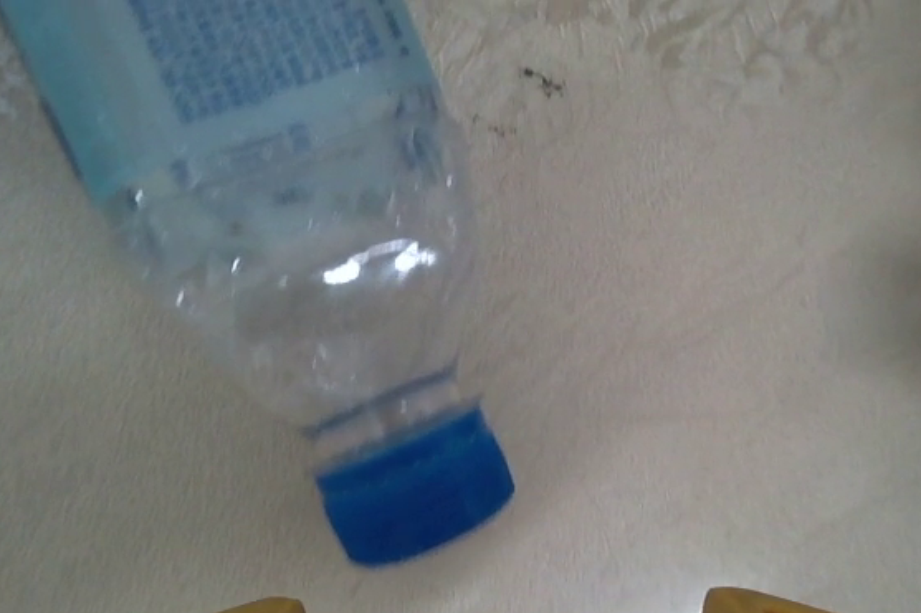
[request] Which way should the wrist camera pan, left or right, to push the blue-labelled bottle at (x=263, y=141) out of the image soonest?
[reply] Right.
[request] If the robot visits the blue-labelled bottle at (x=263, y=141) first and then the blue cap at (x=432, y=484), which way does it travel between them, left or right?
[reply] Right.
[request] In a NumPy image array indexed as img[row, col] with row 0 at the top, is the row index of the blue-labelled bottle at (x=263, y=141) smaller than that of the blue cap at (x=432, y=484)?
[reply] Yes.
